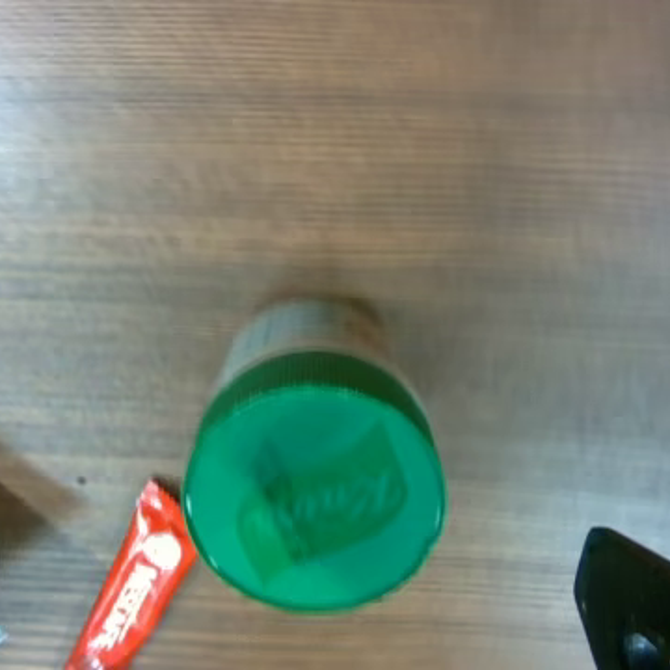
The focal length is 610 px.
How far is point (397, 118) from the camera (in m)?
0.199
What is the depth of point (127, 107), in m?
0.202
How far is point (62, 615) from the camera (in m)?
0.269
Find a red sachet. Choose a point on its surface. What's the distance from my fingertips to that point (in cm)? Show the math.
Where the fingertips would meet: pixel (285, 554), depth ≈ 9.5 cm
Red sachet: pixel (157, 555), depth ≈ 24.4 cm
Ahead = object depth - fingertip depth = 24.4 - 9.5 = 14.9 cm
Right of the fingertips ≈ -5.2 cm
Down from the fingertips ≈ 5.5 cm
Total distance = √(ahead² + right² + down²) = √(14.9² + (-5.2)² + 5.5²) = 16.7 cm
